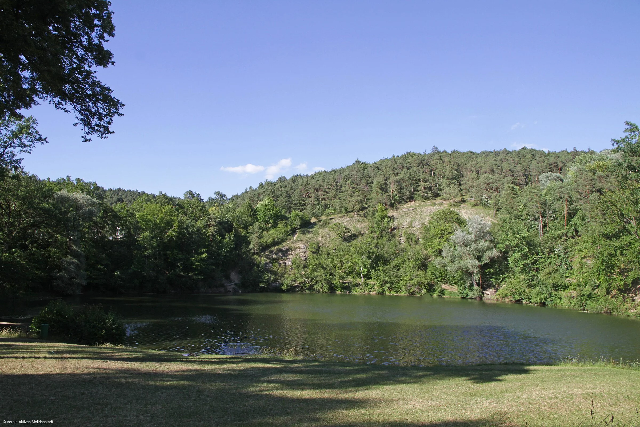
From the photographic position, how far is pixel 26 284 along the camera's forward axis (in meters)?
26.2

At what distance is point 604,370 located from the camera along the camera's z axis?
1405cm

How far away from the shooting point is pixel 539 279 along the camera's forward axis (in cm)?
4862

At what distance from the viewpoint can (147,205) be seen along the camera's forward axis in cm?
6494

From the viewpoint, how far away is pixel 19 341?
45.7 ft

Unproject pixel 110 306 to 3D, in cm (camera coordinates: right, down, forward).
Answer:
(-2099, 930, 3647)

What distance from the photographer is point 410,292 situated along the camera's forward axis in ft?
205

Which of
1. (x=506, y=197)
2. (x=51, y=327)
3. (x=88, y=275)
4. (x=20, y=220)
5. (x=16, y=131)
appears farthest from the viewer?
(x=506, y=197)

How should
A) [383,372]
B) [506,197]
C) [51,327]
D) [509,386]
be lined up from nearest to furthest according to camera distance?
[509,386], [383,372], [51,327], [506,197]

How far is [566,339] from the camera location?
24.7 metres

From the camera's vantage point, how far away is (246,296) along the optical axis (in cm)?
5791

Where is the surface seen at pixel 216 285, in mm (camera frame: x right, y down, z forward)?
(-19083, 13188, 66938)

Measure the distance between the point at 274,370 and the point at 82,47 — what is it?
41.1 ft

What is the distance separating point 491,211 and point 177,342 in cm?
7151

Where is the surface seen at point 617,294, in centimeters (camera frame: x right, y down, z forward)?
(3141, 852, 3838)

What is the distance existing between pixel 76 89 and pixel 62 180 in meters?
56.1

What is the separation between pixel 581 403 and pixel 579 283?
42214mm

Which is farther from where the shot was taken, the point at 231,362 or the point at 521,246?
the point at 521,246

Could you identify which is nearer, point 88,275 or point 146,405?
point 146,405

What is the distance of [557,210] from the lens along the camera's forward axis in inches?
2287

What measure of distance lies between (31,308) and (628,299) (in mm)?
56239

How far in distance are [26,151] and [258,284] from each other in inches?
1915

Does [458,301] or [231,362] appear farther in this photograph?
[458,301]
